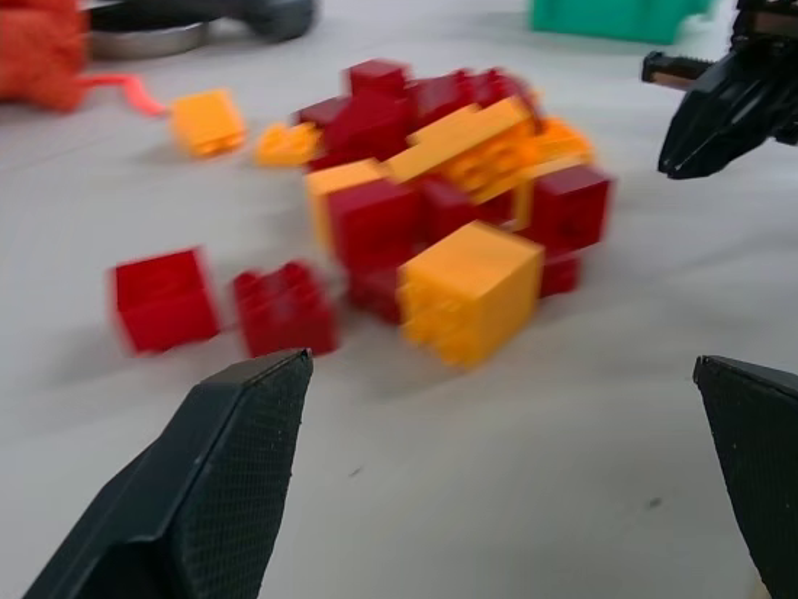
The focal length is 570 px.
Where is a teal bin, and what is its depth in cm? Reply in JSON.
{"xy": [646, 15], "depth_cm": 52.6}
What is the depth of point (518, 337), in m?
0.217
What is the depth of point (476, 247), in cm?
20.3
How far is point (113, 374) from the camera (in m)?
0.202
